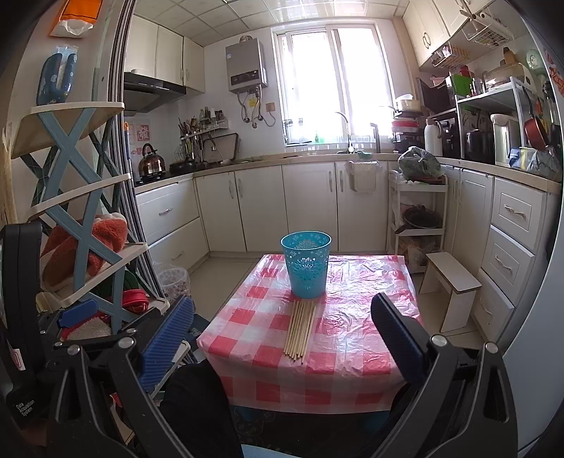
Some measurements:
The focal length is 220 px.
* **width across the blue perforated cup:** 0.11 m
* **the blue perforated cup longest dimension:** 0.19 m
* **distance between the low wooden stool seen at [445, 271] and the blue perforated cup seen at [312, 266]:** 0.77 m
